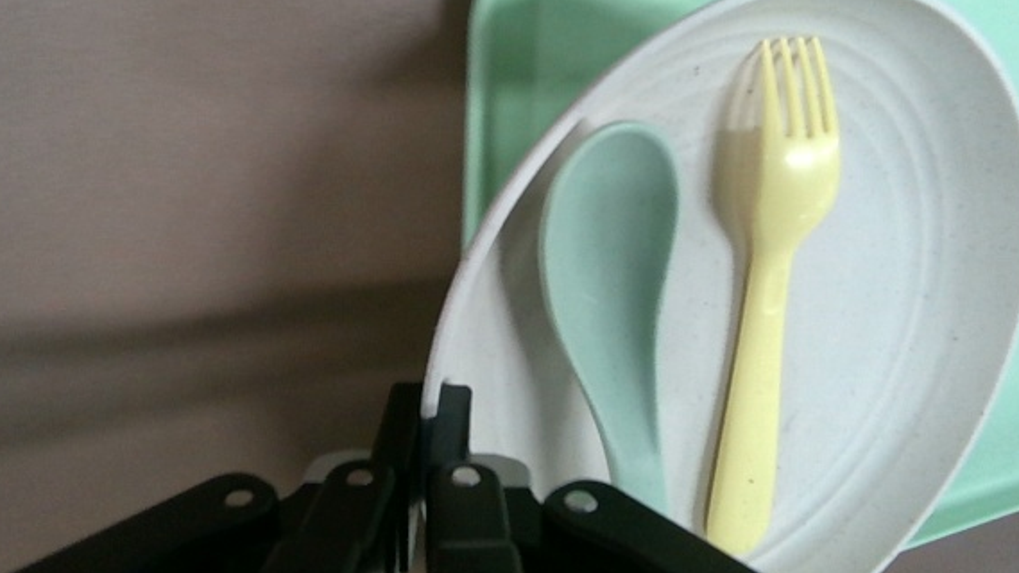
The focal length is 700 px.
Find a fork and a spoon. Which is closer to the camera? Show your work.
Fork: at (767, 290), depth ≈ 20.3 cm
Spoon: at (611, 283), depth ≈ 16.7 cm
Comparison: 16.7 < 20.3
Answer: spoon
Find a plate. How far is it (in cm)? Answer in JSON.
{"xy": [896, 290], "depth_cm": 22.5}
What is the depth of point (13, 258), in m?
0.168
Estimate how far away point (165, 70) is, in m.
0.170
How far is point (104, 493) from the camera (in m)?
0.189
